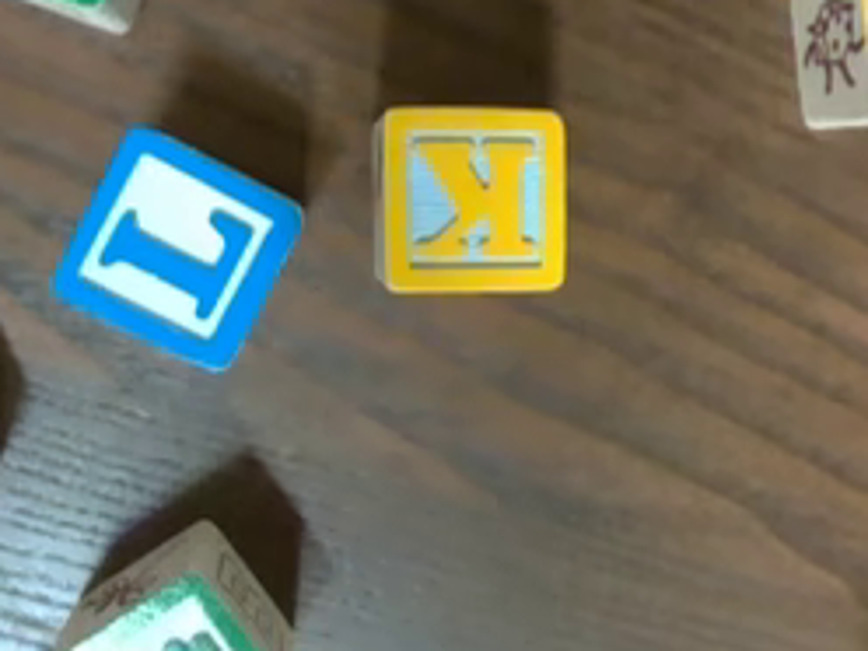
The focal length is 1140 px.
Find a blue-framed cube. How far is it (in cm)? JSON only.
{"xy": [183, 239], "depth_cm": 17.9}
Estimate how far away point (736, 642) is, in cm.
24.5
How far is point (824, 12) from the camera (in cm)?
21.3
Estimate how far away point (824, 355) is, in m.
0.239
